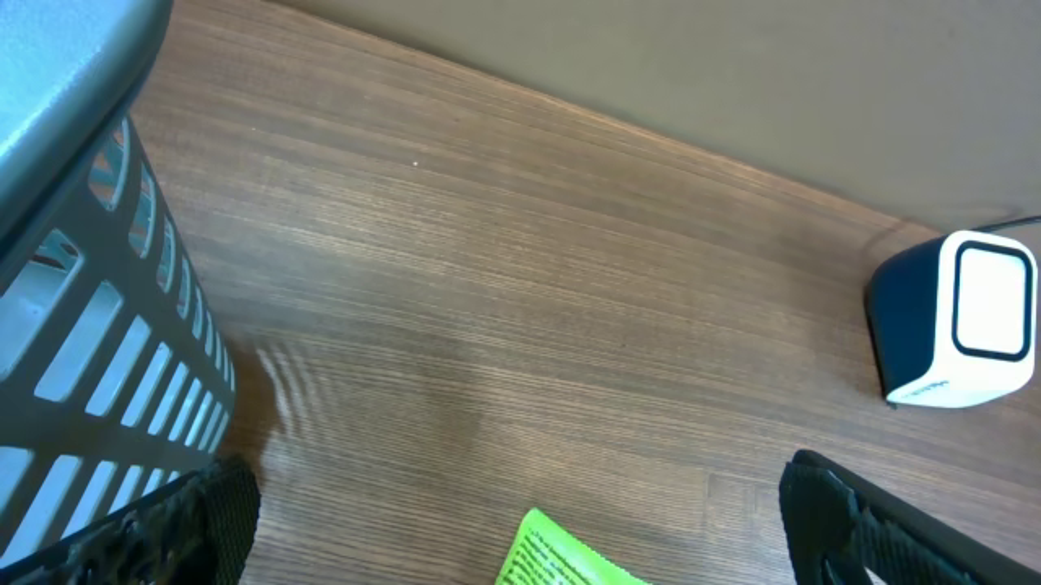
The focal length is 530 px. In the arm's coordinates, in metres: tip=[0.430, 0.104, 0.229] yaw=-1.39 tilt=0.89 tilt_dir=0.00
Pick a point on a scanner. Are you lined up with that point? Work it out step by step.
Scanner: pixel (962, 317)
Where the gripper would land if it went straight down: (429, 511)
Gap right in the picture ≈ 0.360 m
Gap up in the picture ≈ 0.131 m
Picture right, in the arm's axes = (cos(yaw), sin(yaw)) = (cos(-1.39), sin(-1.39)) = (0.180, -0.984)
Picture up, in the arm's axes = (-sin(yaw), cos(yaw)) = (0.984, 0.180)
Move = gap right × picture right + gap up × picture up = 0.360 × (0.180, -0.984) + 0.131 × (0.984, 0.180) = (0.194, -0.331) m
Goal = tip + move = (0.430, 0.104) + (0.194, -0.331) = (0.624, -0.227) m
Distance to move = √(0.194² + (-0.331)²) = 0.384 m
Lined up (within 0.02 m)? 0.384 ≥ 0.02, so no
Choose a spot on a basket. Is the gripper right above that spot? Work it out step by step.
Basket: pixel (113, 325)
Where the gripper would land if it went straight down: (429, 511)
Gap right in the picture ≈ -0.097 m
Gap up in the picture ≈ 0.038 m
Picture right, in the arm's axes = (cos(yaw), sin(yaw)) = (cos(-1.39), sin(-1.39)) = (0.180, -0.984)
Picture up, in the arm's axes = (-sin(yaw), cos(yaw)) = (0.984, 0.180)
Move = gap right × picture right + gap up × picture up = -0.097 × (0.180, -0.984) + 0.038 × (0.984, 0.180) = (0.020, 0.102) m
Goal = tip + move = (0.430, 0.104) + (0.020, 0.102) = (0.450, 0.206) m
Distance to move = √(0.020² + 0.102²) = 0.104 m
Lined up (within 0.02 m)? 0.104 ≥ 0.02, so no
